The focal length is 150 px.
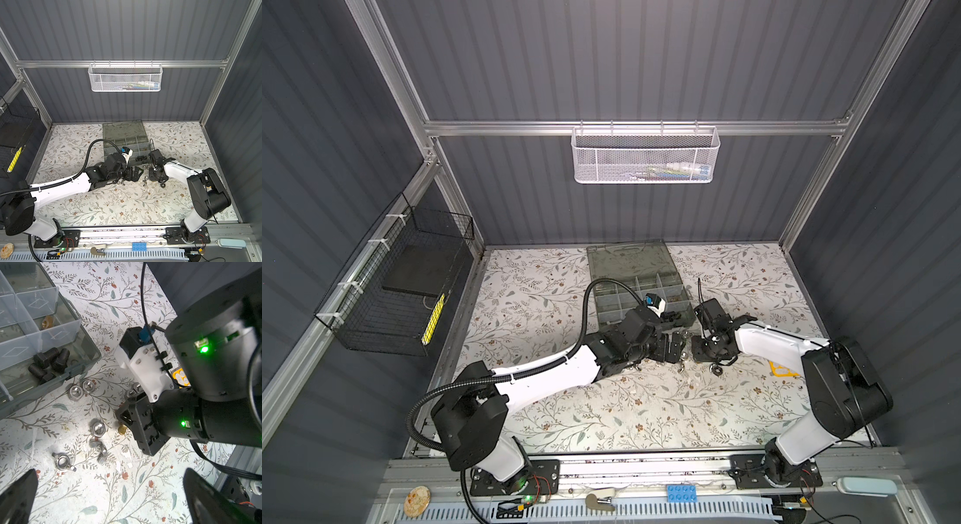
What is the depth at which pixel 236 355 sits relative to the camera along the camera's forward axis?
0.338ft

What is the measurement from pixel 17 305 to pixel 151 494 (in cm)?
36.5

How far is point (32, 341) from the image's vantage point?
0.630 feet

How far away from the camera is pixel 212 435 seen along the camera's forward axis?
0.524 ft

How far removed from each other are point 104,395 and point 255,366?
22.2 cm

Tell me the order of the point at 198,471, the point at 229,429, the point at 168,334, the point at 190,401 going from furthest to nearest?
the point at 198,471, the point at 190,401, the point at 229,429, the point at 168,334

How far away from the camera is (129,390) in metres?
0.319

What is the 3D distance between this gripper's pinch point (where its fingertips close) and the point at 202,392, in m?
0.099

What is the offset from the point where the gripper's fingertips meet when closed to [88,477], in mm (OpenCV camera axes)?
(-53, 73, 130)

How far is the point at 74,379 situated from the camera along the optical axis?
259mm

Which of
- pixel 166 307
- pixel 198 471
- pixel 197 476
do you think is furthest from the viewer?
pixel 166 307

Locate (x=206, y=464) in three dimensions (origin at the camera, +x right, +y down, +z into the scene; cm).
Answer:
(17.3, 15.8, 37.6)

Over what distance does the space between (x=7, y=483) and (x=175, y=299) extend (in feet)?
2.185

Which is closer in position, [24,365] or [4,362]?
[4,362]

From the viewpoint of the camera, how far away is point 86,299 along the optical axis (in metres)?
0.335

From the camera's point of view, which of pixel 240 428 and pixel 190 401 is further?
pixel 190 401

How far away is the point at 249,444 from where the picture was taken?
14.4 cm

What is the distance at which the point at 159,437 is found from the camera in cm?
19.7

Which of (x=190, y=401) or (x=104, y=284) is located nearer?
(x=190, y=401)

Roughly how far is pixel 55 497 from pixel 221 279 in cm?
63.6

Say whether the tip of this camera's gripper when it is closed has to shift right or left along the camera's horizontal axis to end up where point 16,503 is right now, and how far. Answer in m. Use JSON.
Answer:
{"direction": "left", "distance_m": 0.043}

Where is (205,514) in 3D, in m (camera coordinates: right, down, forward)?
(0.038, 0.059, 0.083)

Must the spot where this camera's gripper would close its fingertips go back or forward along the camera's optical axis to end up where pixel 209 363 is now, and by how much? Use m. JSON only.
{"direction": "forward", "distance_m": 0.018}

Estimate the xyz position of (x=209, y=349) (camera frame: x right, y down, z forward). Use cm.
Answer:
(5.0, -2.7, 10.5)

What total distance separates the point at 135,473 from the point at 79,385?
181mm

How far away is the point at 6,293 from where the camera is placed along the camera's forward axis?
0.666 feet

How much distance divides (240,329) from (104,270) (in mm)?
441
